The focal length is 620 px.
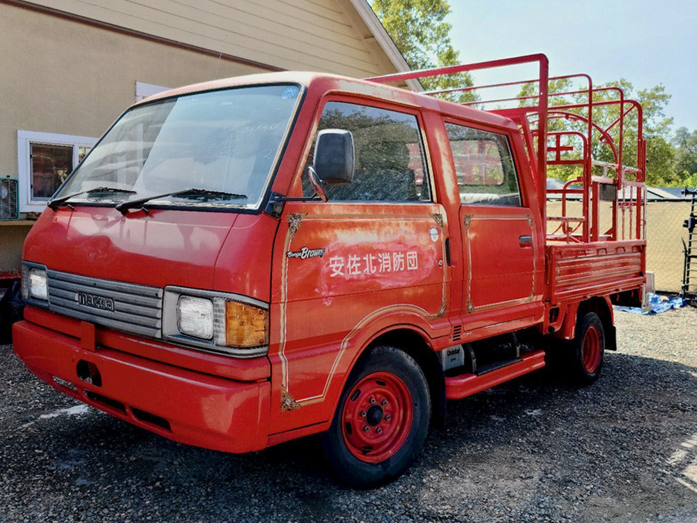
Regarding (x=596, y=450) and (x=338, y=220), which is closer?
(x=338, y=220)

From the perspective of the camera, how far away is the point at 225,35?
28.0 feet

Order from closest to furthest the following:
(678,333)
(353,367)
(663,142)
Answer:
(353,367) < (678,333) < (663,142)

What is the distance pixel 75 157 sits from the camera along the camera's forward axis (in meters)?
7.24

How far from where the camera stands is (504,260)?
14.1 ft

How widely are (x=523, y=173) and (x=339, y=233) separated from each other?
6.95ft

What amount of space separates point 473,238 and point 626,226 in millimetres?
6196

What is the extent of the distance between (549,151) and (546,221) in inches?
58.2

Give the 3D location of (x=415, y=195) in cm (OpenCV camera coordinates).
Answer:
(40, -39, 369)

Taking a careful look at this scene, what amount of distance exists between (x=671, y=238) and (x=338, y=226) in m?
12.5

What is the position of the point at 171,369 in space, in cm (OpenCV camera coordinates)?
(-81, 49, 280)

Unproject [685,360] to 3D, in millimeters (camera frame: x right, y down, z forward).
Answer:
(3823, 1121, 7237)

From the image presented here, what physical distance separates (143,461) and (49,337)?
94 centimetres

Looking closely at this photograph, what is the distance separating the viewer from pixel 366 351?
11.0 feet

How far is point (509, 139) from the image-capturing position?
462cm

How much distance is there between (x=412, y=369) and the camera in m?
3.57

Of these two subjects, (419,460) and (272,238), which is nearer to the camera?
(272,238)

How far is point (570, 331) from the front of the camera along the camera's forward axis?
5335 mm

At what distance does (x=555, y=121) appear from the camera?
15315mm

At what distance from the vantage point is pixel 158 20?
25.5 feet

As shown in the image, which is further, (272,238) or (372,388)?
(372,388)

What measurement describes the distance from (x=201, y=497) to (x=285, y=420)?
0.83m

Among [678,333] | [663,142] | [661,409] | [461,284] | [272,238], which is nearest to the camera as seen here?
[272,238]
